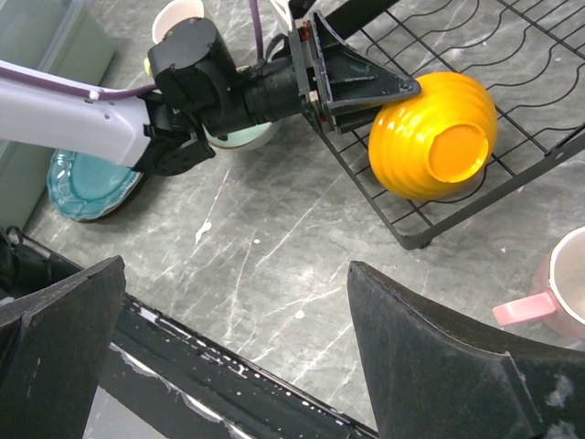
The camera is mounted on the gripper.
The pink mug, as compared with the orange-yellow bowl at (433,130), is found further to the right in the image.
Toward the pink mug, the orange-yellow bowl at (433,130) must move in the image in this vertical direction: down.
